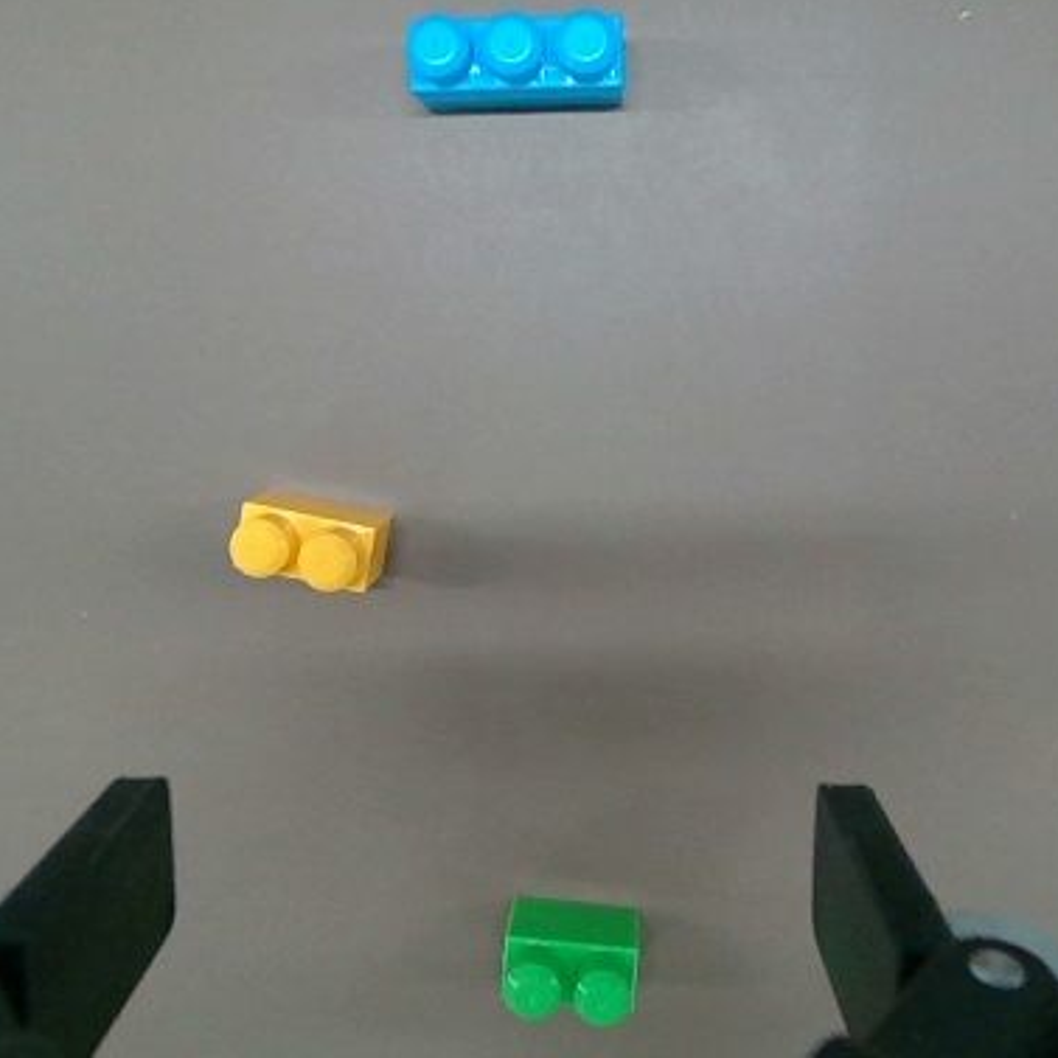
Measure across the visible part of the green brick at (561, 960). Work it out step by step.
Physical size ≈ 6.2 cm
Edges: (504, 955), (638, 967)
Apparent size = sqrt((638 - 504)^2 + (967 - 955)^2) = 135 px
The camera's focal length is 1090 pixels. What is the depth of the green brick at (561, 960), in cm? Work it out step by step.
Depth = focal length * physical size / apparent size = 1090 * 6.2 / 135 = 50.1 cm
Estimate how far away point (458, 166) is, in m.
0.516
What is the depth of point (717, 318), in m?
0.517
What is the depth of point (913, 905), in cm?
11.6
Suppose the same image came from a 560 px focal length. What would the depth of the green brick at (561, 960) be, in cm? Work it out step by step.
Depth = focal length * physical size / apparent size = 560 * 6.2 / 135 = 25.7 cm
